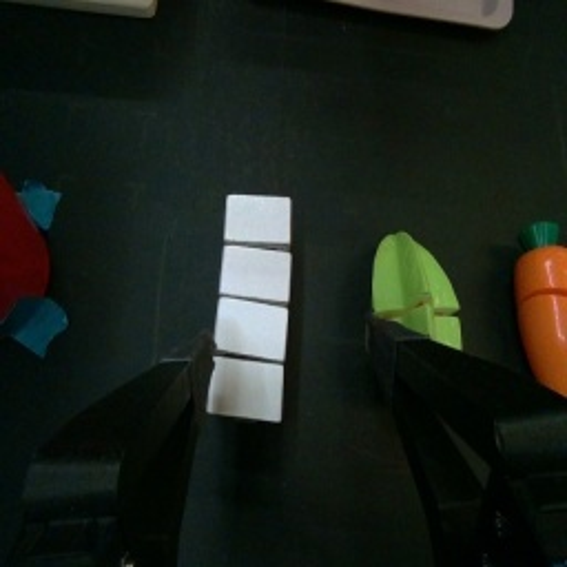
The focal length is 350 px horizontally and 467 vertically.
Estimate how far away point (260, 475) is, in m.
0.18
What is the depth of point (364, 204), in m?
0.22
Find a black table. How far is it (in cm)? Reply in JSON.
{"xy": [335, 133], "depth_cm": 22.4}
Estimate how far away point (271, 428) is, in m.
0.19
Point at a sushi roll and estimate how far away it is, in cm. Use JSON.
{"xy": [251, 306], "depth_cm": 17.0}
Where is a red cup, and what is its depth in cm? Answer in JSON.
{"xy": [18, 244], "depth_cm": 15.9}
